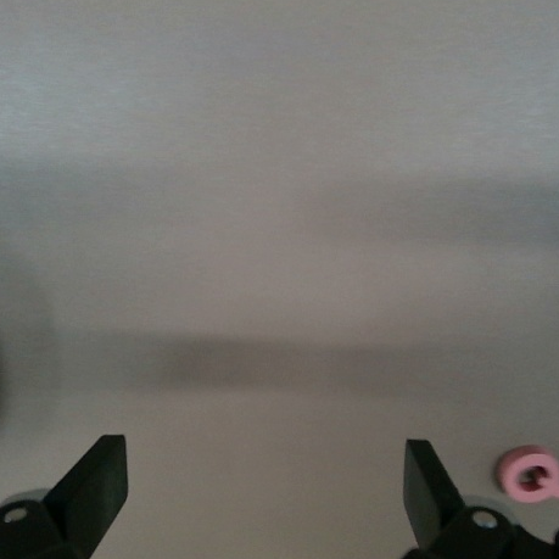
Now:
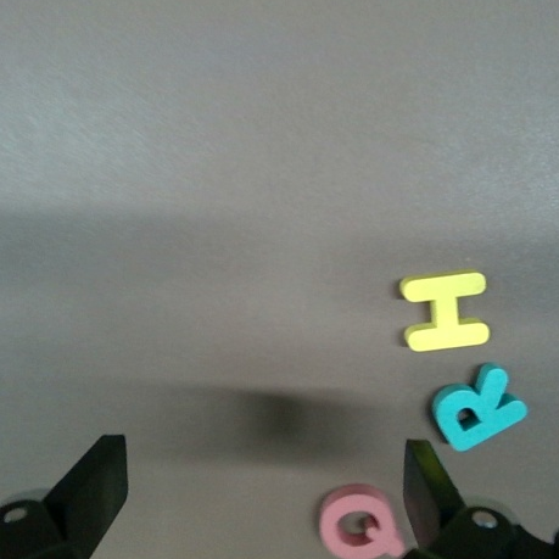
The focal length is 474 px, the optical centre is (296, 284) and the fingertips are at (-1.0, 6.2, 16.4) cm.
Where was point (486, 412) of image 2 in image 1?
out of view
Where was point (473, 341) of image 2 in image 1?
out of view
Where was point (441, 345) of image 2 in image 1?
out of view
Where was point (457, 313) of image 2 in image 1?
out of view
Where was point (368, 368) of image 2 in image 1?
[546, 359]
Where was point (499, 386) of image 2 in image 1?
out of view
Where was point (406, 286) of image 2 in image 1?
out of view
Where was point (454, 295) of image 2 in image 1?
out of view
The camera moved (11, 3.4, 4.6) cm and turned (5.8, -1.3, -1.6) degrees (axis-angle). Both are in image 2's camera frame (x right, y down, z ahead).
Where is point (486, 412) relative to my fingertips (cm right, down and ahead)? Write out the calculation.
Match in image 1: out of view, so can't triangulate
Depth: about 19.1 cm
Right of the camera = (x - centre x) * depth / focal length = (486 - 296) * 19.1 / 474 = 7.7 cm
Down from the camera = (y - centre y) * depth / focal length = (412 - 284) * 19.1 / 474 = 5.2 cm
From the fingertips = (right, down, depth) - fingertips = (7.7, 5.2, 19.1) - (-1.0, 6.2, 16.4) = (8.7, -1.0, 2.7) cm
Is that point where the fingertips would close? no
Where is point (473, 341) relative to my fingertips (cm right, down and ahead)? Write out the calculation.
Match in image 1: out of view, so can't triangulate
Depth: about 18.7 cm
Right of the camera = (x - centre x) * depth / focal length = (473 - 296) * 18.7 / 474 = 7.0 cm
Down from the camera = (y - centre y) * depth / focal length = (341 - 284) * 18.7 / 474 = 2.2 cm
From the fingertips = (right, down, depth) - fingertips = (7.0, 2.2, 18.7) - (-1.0, 6.2, 16.4) = (8.0, -4.0, 2.3) cm
Is that point where the fingertips would close? no
